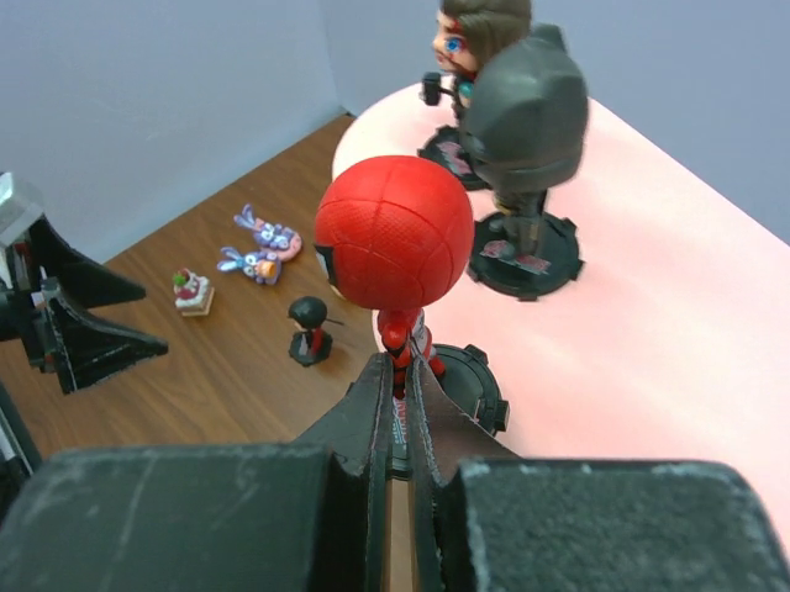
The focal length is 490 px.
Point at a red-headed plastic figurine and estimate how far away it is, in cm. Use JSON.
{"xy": [393, 218], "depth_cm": 10.5}
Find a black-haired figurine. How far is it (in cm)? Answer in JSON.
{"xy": [311, 344], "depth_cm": 61.7}
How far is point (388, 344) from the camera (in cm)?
13.4
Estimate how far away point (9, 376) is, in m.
0.654
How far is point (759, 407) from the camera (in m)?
0.186
